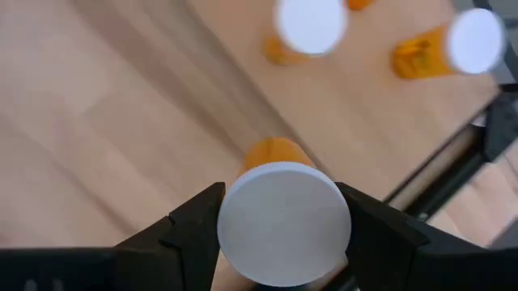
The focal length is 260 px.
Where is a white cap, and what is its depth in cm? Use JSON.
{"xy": [285, 217], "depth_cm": 8.5}
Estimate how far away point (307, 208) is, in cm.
8.5
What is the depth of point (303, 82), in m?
0.236
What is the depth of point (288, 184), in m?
0.084
